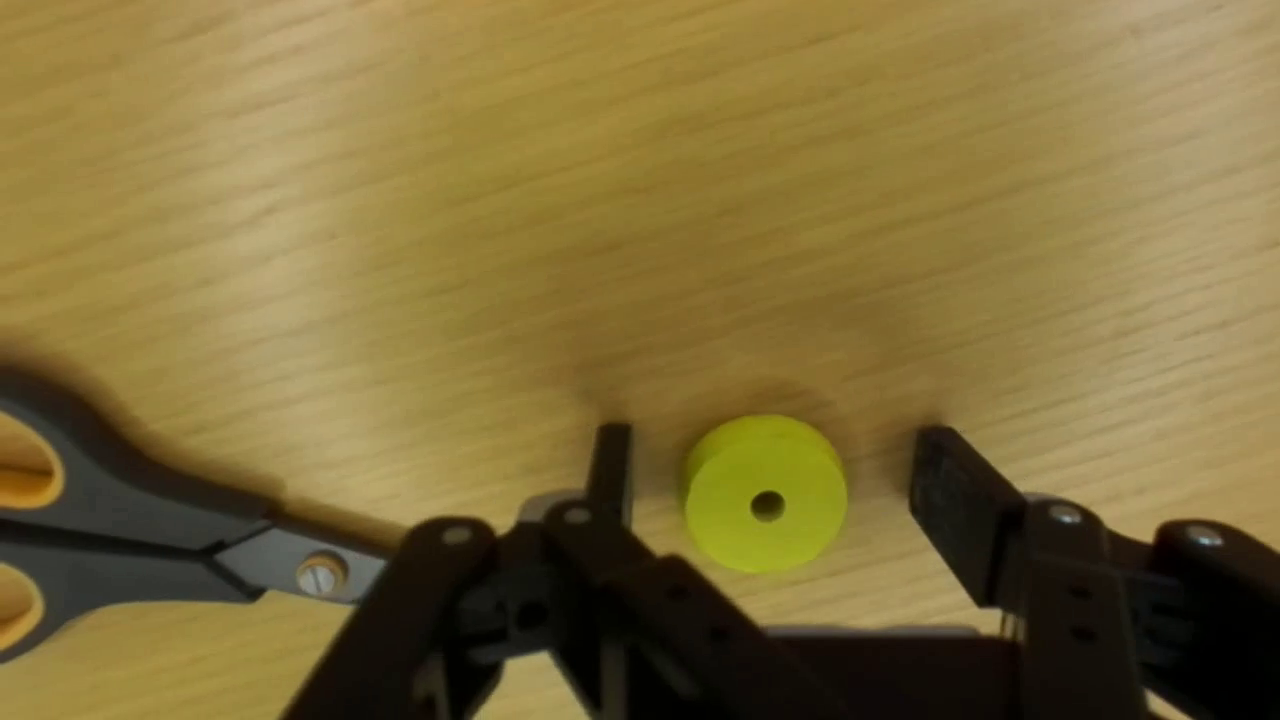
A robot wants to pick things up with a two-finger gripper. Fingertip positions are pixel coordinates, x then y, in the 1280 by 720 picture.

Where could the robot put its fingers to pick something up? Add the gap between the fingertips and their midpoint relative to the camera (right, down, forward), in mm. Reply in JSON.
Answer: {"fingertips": [[639, 523], [887, 454]], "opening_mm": 59, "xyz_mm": [27, 29, 169]}

